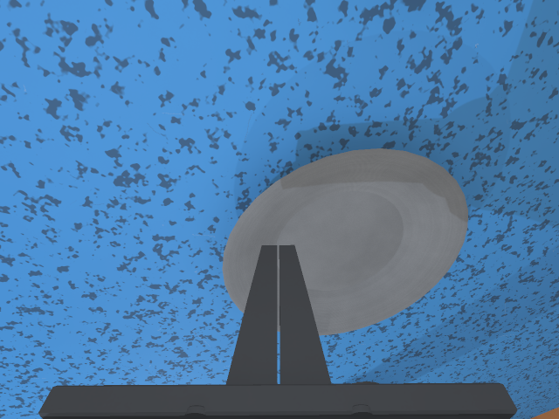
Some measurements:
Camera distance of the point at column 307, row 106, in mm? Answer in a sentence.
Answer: The z-distance from the camera to the point at column 307, row 106 is 172 millimeters.
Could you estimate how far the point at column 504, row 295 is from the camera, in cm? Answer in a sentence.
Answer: The estimated depth of the point at column 504, row 295 from the camera is 31.7 centimeters.
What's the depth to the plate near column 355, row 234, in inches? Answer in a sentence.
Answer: From the lens, the plate near column 355, row 234 is about 9.0 inches away.
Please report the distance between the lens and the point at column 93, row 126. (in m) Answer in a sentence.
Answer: Relative to the camera, the point at column 93, row 126 sits at a depth of 0.161 meters.
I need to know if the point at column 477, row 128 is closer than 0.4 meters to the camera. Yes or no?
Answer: yes
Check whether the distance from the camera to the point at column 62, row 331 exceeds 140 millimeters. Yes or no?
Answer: yes
